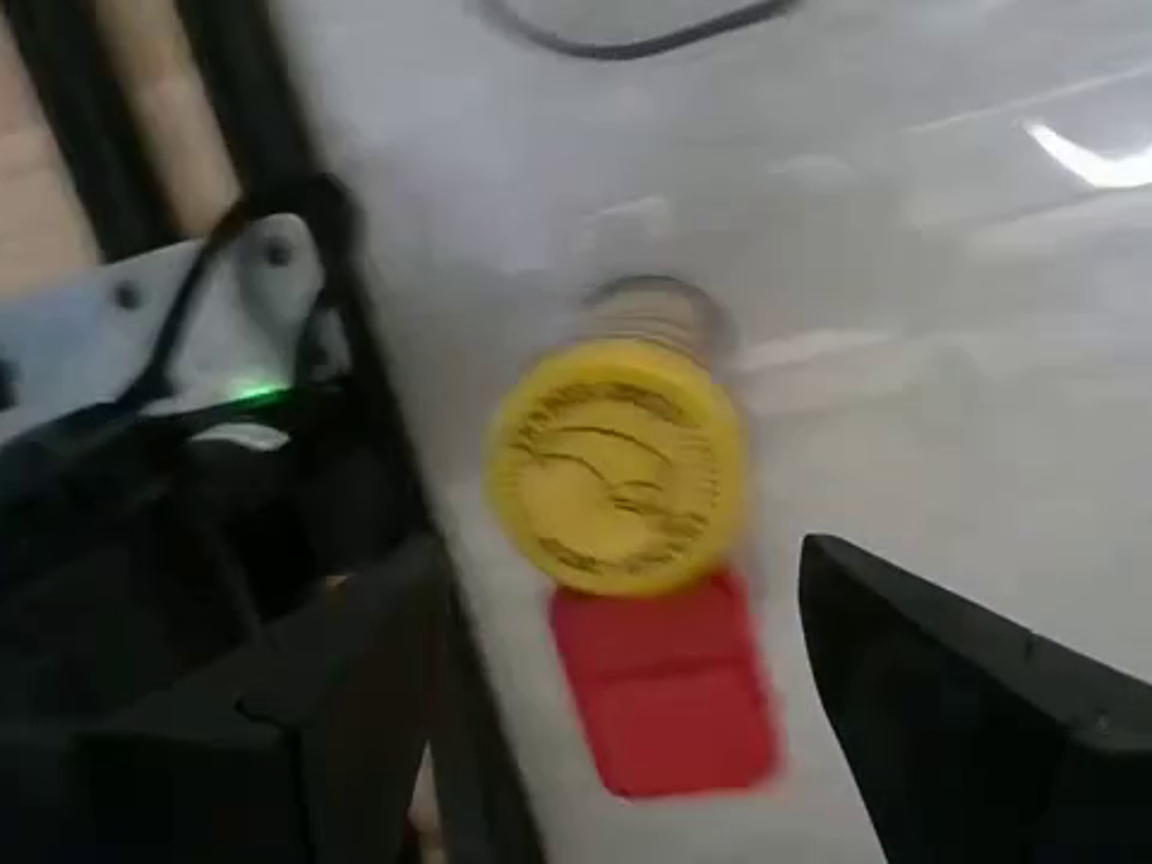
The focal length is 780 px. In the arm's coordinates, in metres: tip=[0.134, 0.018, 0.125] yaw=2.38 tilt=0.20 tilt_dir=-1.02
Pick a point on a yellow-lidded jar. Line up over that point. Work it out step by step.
Yellow-lidded jar: pixel (618, 442)
Going straight down, the gripper lands at: (660, 462)
Gap right in the image ≈ -0.009 m
Gap up in the image ≈ 0.004 m
Image right, in the arm's axes = (cos(yaw), sin(yaw)) = (cos(2.38), sin(2.38)) = (-0.724, 0.690)
Image up, in the arm's axes = (-sin(yaw), cos(yaw)) = (-0.690, -0.724)
Move = gap right × image right + gap up × image up = -0.009 × (-0.724, 0.690) + 0.004 × (-0.690, -0.724) = (0.004, -0.009) m
New position = tip + move = (0.134, 0.018) + (0.004, -0.009) = (0.138, 0.009) m
Distance to move = √(0.004² + (-0.009)²) = 0.010 m
Lined up already (within 0.02 m)? 0.010 < 0.02, so yes
